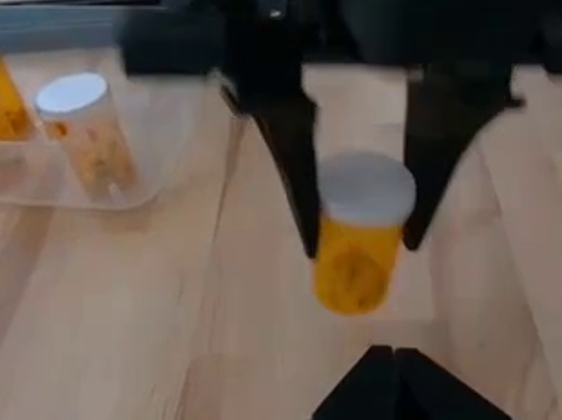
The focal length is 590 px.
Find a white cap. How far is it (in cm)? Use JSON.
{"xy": [367, 181], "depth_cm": 25.0}
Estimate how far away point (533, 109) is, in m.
0.469
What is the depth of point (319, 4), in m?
0.199
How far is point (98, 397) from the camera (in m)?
0.307
